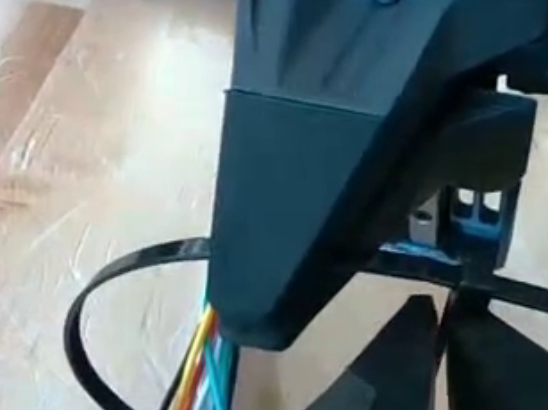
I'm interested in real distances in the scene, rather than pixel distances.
The distance separating point <514, 161> and point <348, 106> is roughly 2.4 inches.
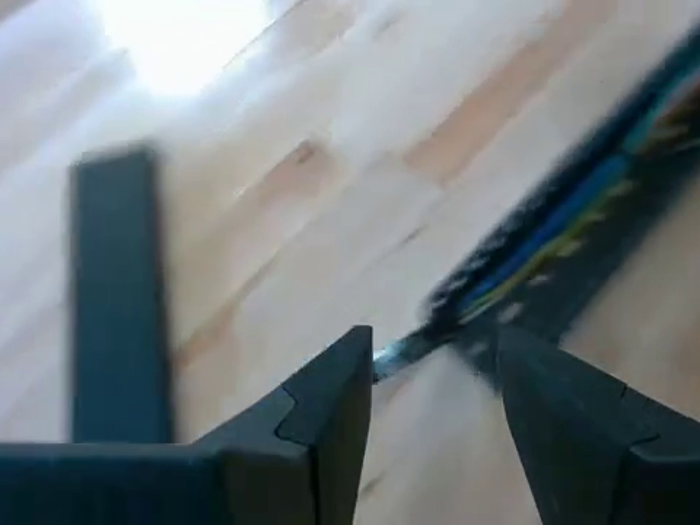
The distance separating point <142, 80> and point <487, 22> is roughly 9.5 inches.
